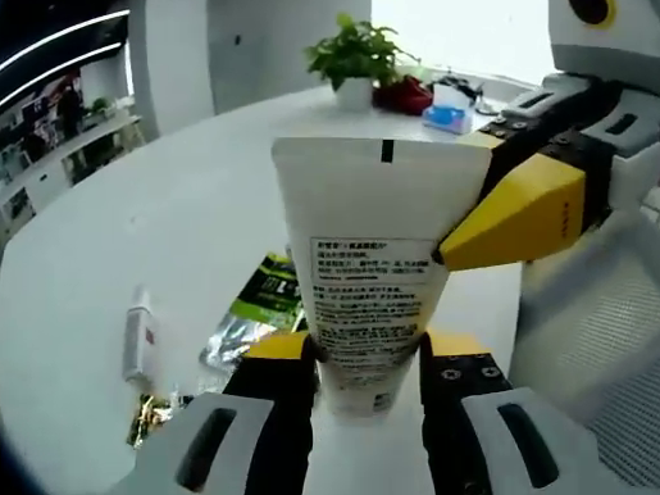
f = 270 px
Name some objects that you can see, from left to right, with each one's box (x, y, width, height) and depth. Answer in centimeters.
- green potted plant: [305, 13, 100, 97], 77.8 cm
- blue tissue pack: [422, 105, 48, 30], 71.3 cm

